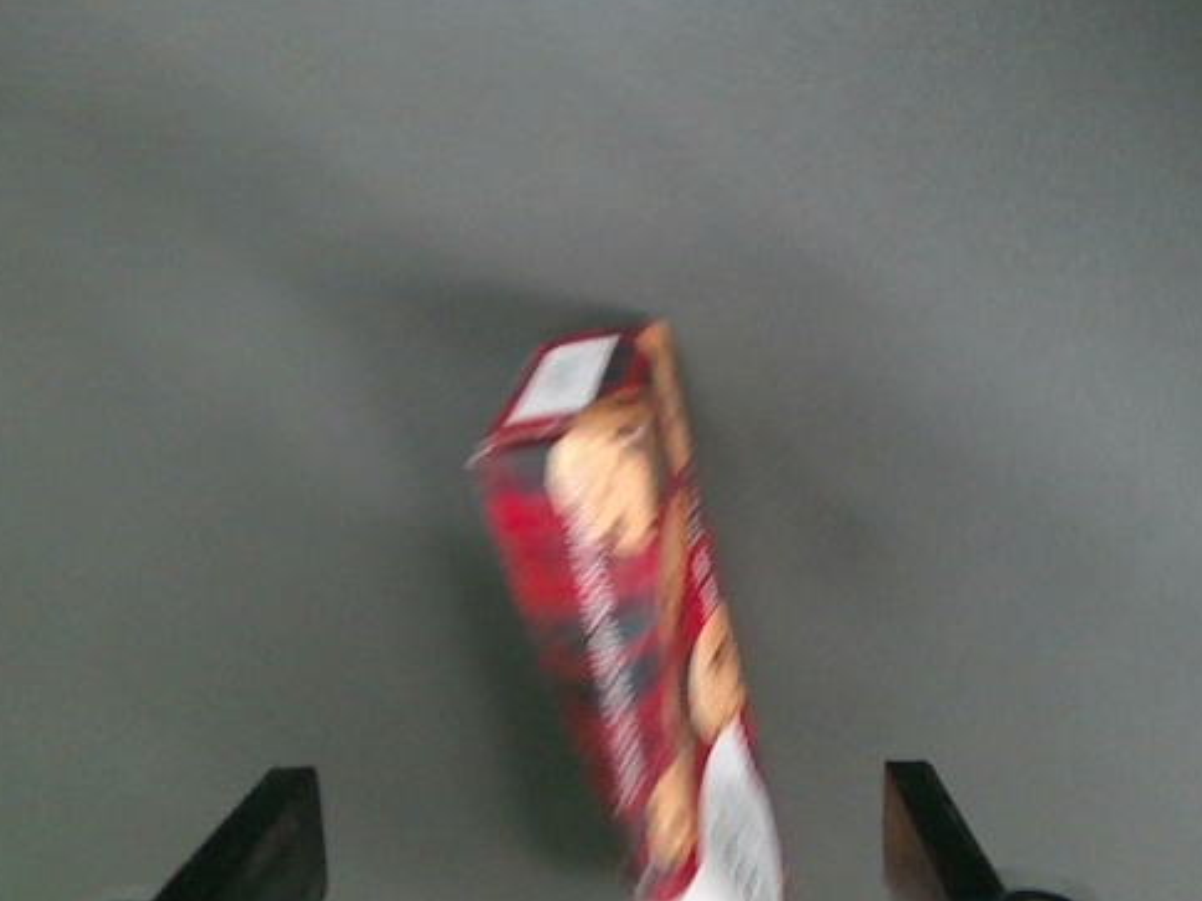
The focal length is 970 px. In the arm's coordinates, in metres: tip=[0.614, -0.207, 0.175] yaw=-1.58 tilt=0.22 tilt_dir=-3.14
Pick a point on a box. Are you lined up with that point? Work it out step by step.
Box: pixel (637, 673)
Where the gripper would land: (611, 551)
Gap right in the picture ≈ 0.005 m
Gap up in the picture ≈ -0.036 m
Picture right, in the arm's axes = (cos(yaw), sin(yaw)) = (cos(-1.58), sin(-1.58)) = (-0.009, -1.000)
Picture up, in the arm's axes = (-sin(yaw), cos(yaw)) = (1.000, -0.009)
Move = gap right × picture right + gap up × picture up = 0.005 × (-0.009, -1.000) + (-0.036) × (1.000, -0.009) = (-0.036, -0.005) m
New position = tip + move = (0.614, -0.207) + (-0.036, -0.005) = (0.578, -0.212) m
Length of the move = √((-0.036)² + (-0.005)²) = 0.036 m
Lined up (within 0.02 m)? 0.036 ≥ 0.02, so no
